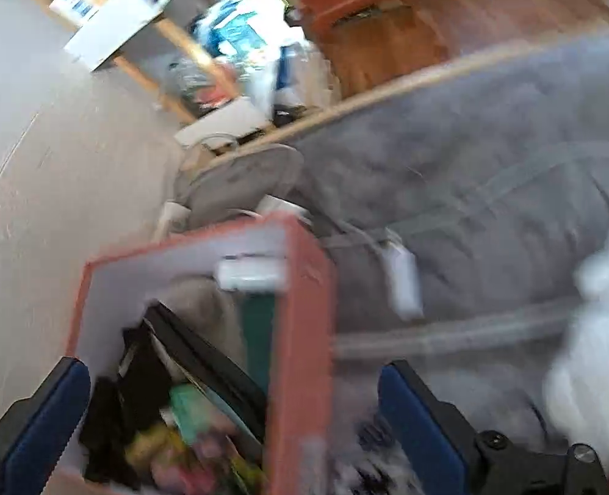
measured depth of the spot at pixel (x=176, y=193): 622 mm
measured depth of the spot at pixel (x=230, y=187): 585 mm
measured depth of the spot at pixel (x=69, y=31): 422 mm
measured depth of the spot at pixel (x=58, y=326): 402 mm
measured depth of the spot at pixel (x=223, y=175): 612 mm
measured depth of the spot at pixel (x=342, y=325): 396 mm
